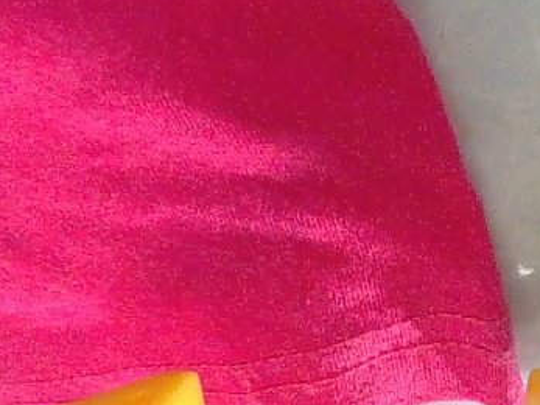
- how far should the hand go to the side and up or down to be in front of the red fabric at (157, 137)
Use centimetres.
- Left by 2.9 cm; up by 3.8 cm
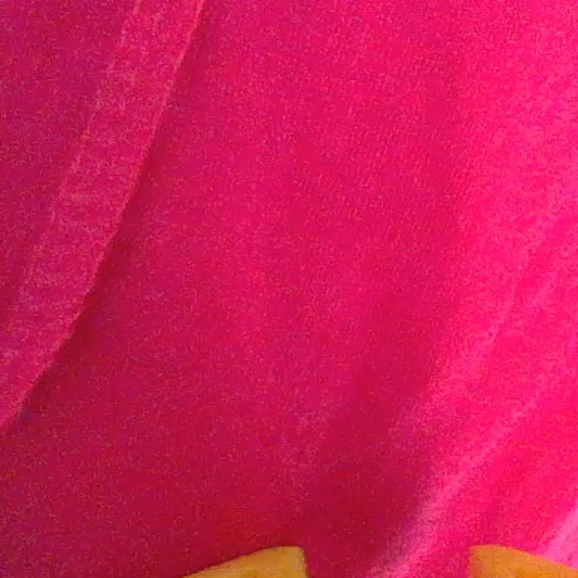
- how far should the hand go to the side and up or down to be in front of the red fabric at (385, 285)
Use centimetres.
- Right by 0.0 cm; up by 4.5 cm
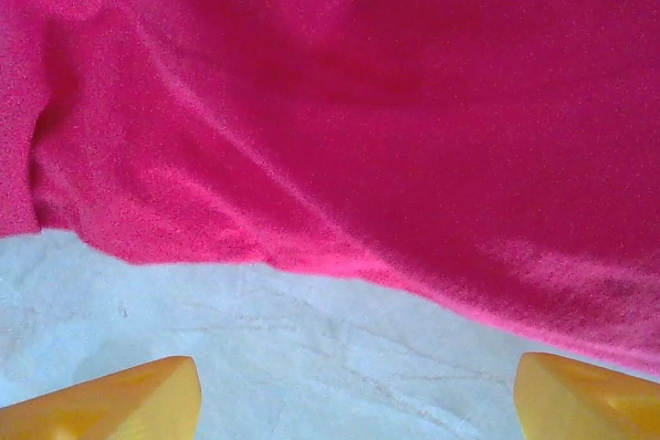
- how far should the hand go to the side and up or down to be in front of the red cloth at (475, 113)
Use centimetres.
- Right by 2.8 cm; up by 4.9 cm
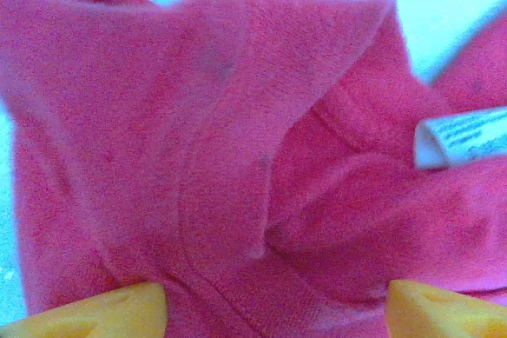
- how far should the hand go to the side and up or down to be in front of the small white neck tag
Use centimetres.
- Right by 5.7 cm; up by 3.6 cm
